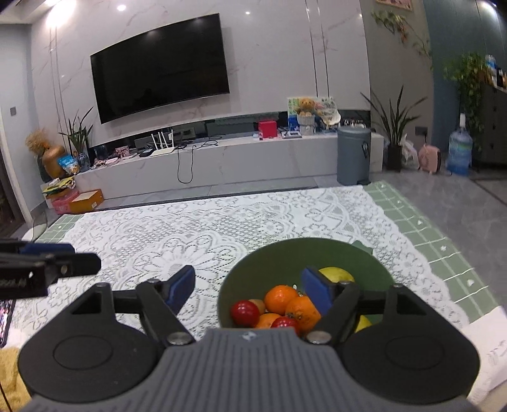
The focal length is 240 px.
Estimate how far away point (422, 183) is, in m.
1.519
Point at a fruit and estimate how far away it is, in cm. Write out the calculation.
Location: (277, 299)
Endpoints: (269, 312), (289, 286)
Span in the image = √((289 − 269)² + (312 − 286)²) = 33 px
Physical span ≈ 4.1 cm
Distance = focal length × physical span ÷ span in the image = 240 × 4.1 ÷ 33 = 29.8 cm
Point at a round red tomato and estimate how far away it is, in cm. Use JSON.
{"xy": [245, 313], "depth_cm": 25.1}
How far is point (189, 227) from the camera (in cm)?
53.8
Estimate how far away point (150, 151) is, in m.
1.883
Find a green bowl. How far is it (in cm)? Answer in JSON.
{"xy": [277, 263], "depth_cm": 31.3}
